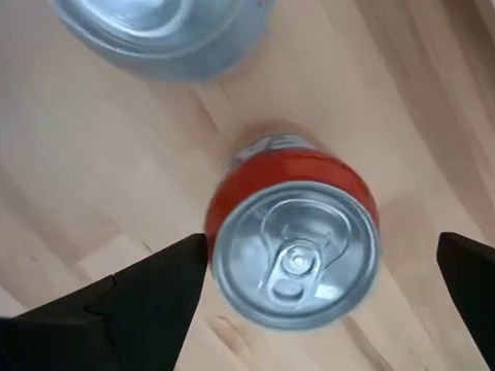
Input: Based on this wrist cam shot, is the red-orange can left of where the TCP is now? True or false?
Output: true
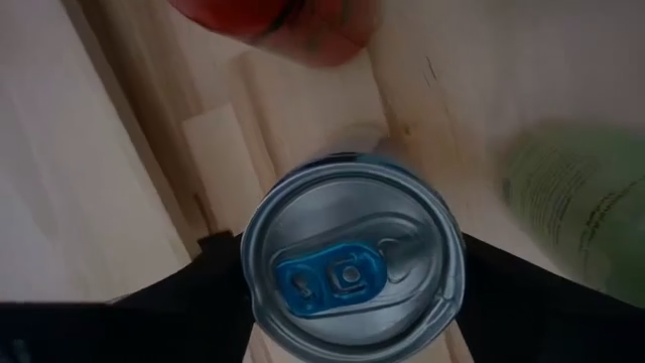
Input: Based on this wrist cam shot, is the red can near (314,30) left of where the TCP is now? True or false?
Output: true
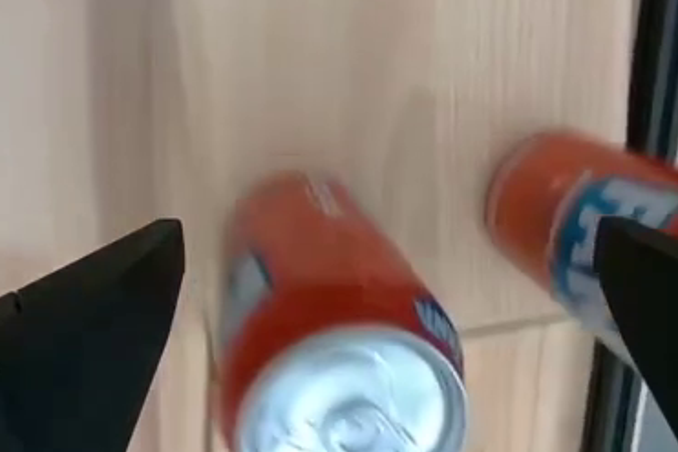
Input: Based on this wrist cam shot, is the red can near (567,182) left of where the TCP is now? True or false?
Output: false
